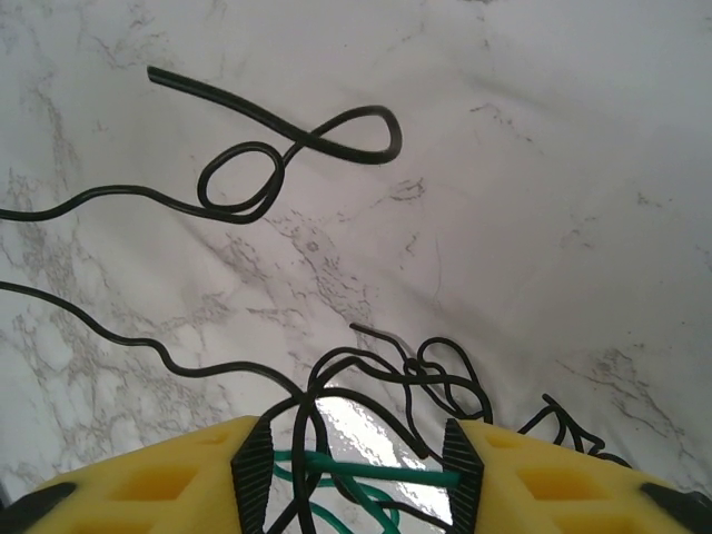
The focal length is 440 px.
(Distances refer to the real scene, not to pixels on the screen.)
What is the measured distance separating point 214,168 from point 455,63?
0.116m

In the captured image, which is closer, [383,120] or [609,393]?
[609,393]

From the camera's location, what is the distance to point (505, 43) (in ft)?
0.483

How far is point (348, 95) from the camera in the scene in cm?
17.4

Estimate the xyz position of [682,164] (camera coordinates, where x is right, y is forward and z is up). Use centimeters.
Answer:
(9.1, 12.2, 3.0)

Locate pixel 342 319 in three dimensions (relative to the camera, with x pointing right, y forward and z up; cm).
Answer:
(-0.5, 16.7, -1.9)

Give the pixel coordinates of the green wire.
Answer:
(372, 471)

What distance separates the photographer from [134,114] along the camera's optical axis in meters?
0.237

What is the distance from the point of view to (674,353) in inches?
4.68

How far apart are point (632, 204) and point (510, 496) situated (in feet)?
0.333

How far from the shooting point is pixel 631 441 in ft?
0.399

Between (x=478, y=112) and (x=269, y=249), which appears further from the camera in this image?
(x=269, y=249)

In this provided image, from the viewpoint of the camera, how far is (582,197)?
13.3 cm

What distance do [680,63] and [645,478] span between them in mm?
118

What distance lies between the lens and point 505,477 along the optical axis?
6.6cm

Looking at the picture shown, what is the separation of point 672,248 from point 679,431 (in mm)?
49

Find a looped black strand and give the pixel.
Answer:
(300, 142)

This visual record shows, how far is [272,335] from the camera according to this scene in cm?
18.2

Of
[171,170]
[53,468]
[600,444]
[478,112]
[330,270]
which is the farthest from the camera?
[53,468]
